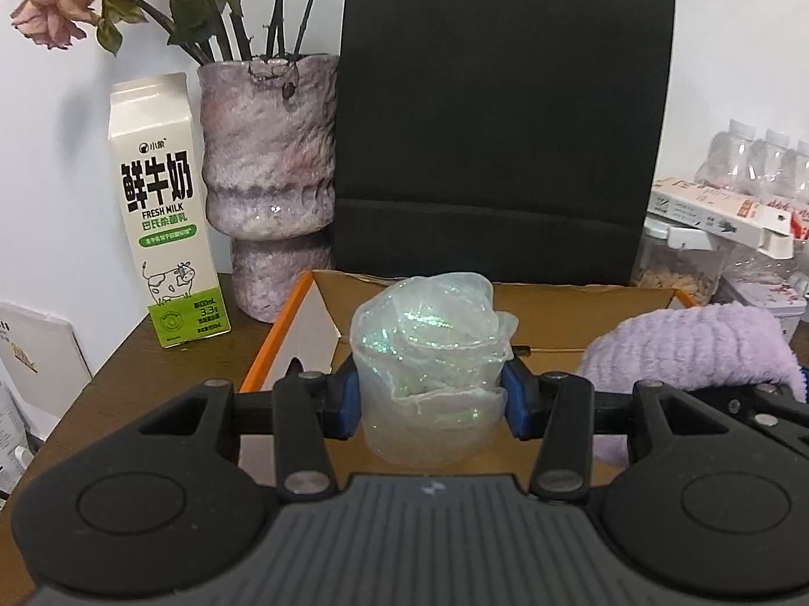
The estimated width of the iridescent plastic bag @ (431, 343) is 0.043 meters.
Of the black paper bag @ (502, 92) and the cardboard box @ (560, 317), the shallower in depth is the black paper bag.
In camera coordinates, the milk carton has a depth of 0.285 meters.
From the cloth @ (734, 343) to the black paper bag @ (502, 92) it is 0.240 meters.
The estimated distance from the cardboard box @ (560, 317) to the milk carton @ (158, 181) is 0.349 meters.
